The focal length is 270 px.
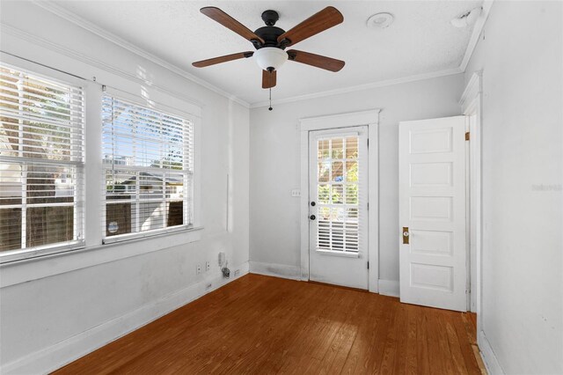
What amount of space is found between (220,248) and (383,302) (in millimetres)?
2197

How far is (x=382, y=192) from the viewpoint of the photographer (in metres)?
3.53

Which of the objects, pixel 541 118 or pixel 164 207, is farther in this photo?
pixel 164 207

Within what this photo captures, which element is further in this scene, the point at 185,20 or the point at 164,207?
the point at 164,207

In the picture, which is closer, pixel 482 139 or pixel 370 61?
pixel 482 139

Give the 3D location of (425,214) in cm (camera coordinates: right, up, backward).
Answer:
(166, -31, -312)

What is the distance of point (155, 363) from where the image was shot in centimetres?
211

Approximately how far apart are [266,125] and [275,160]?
0.59 meters

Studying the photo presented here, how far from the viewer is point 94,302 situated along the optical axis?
7.47 ft

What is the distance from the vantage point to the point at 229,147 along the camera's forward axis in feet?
13.0

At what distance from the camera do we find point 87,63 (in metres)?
2.25

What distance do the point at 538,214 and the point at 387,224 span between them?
2.26 metres

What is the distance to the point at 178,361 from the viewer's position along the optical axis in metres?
2.14

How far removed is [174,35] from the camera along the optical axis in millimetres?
2410

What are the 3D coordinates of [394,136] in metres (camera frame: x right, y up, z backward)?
(1.45, 0.66, -3.46)

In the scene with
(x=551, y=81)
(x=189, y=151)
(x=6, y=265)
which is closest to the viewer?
(x=551, y=81)

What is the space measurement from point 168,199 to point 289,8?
87.8 inches

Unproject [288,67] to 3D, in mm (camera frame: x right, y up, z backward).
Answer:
(74, 1354, -3045)

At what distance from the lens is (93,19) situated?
219 cm

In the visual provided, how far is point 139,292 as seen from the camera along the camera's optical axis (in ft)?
8.69

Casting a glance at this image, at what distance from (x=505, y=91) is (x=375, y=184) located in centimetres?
192

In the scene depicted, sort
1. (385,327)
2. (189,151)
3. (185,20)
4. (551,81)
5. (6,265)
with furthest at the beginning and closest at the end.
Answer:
(189,151) > (385,327) > (185,20) > (6,265) > (551,81)

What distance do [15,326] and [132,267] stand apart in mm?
864
